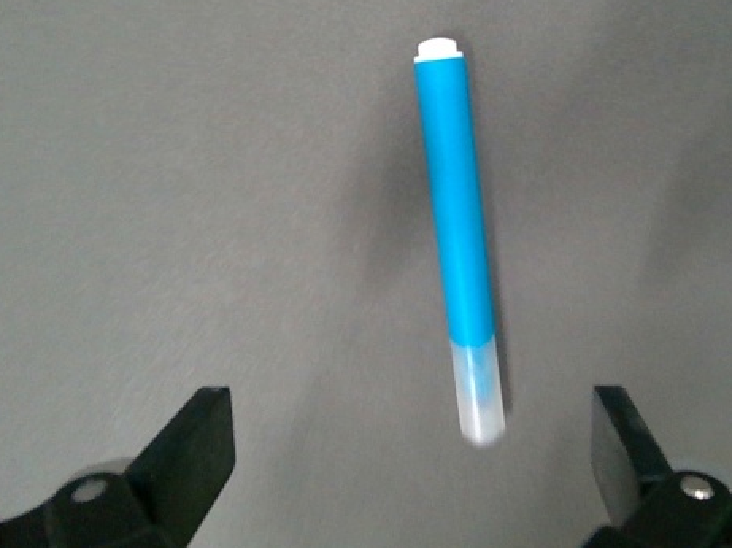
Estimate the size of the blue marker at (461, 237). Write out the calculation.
Real size ≈ 13.9 cm
Edge pixels: (436, 38), (487, 443)
Size in pixels = sqrt((487 - 436)^2 + (443 - 38)^2) = 408 px
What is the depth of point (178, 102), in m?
0.197
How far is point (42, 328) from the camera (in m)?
0.212
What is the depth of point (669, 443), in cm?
21.7
